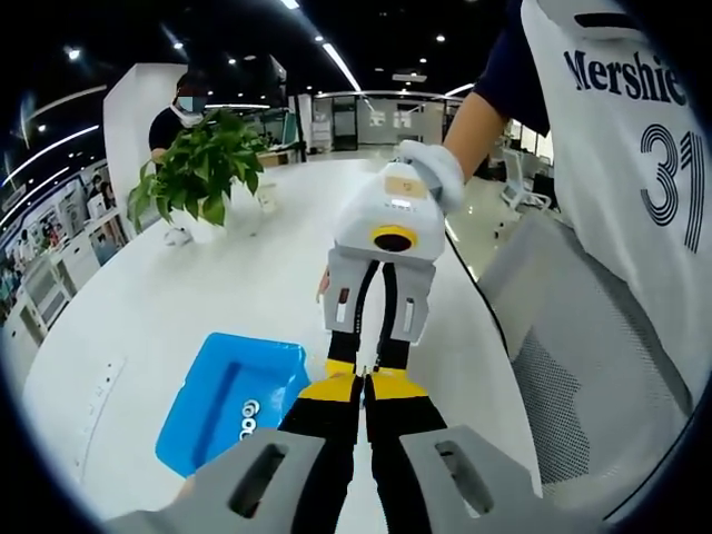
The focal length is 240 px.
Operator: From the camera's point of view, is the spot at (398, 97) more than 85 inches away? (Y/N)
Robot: Y
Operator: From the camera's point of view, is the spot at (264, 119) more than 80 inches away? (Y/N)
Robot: Y
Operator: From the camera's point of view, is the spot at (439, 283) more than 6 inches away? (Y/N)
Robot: Y
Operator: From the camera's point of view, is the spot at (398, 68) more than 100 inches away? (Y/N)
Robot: Y
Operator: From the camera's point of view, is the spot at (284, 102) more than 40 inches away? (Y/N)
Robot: Y
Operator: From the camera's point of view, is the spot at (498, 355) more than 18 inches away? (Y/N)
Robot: N
